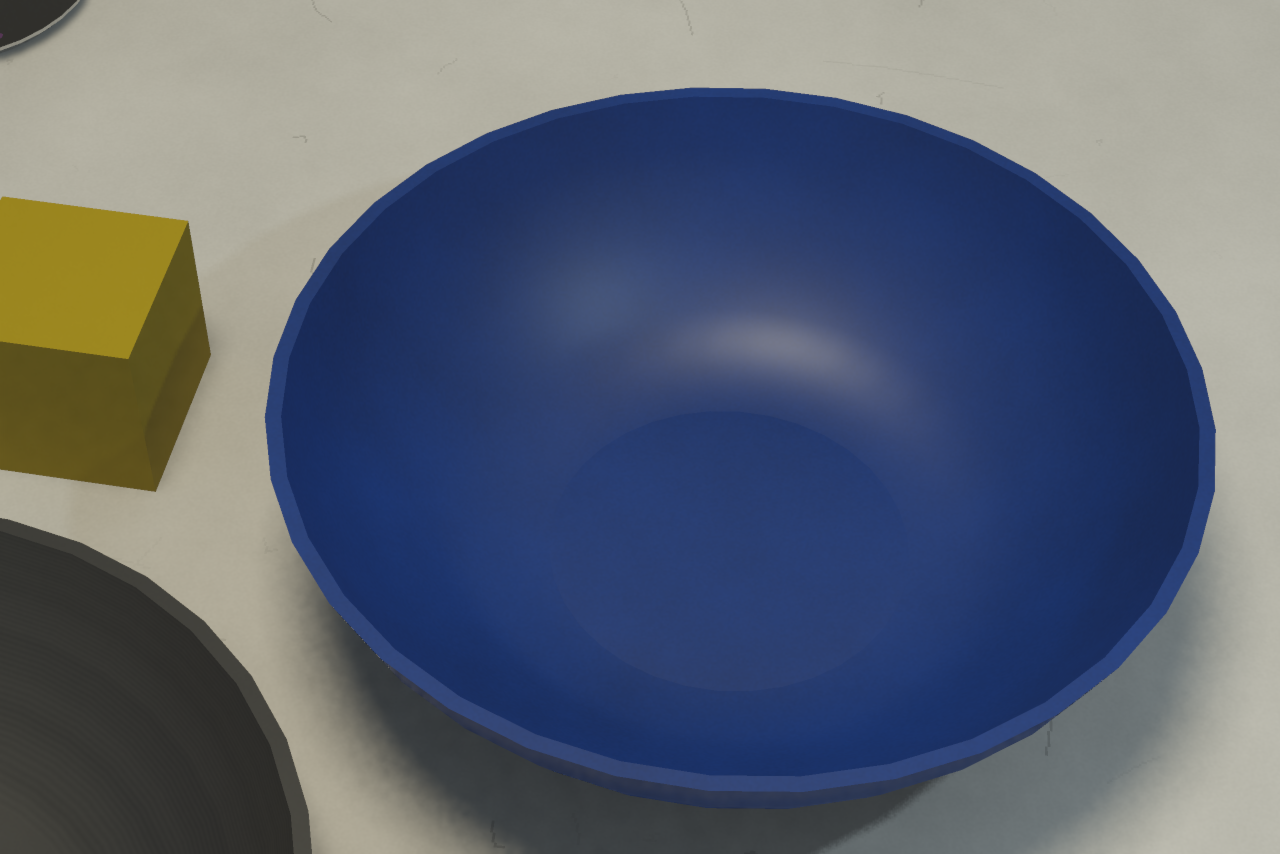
Along the viewing direction, how far away is the cube at <96, 341>? Reply in plain English. 45.7 centimeters, roughly.
Give the depth of the bowl at <740, 445> relative to the camera. Reply in plain English. 49.0 centimeters or so.
How far is pixel <1171, 496> from where the picture was taken? Reply in plain English. Maybe 43.5 centimeters.
